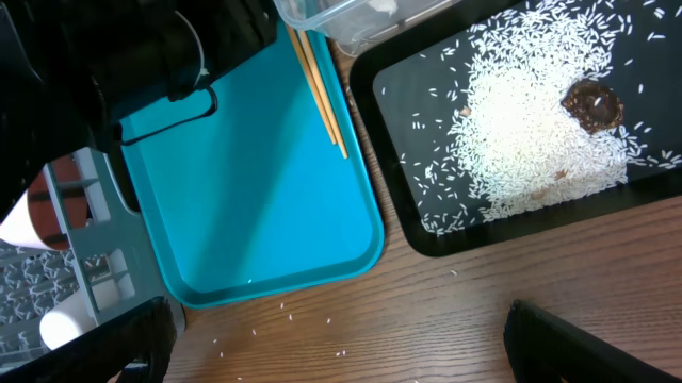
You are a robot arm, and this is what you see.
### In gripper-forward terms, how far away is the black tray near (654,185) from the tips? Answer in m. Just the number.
0.16

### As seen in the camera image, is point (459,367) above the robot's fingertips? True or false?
false

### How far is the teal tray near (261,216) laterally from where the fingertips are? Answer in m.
left by 0.09

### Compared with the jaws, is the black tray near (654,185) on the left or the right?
right

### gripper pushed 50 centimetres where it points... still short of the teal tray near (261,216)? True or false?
false

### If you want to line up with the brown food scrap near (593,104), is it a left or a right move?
right

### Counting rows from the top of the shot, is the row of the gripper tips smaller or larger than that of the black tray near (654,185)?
larger

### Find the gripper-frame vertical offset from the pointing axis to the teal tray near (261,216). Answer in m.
down by 0.12

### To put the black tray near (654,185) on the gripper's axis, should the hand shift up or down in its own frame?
down

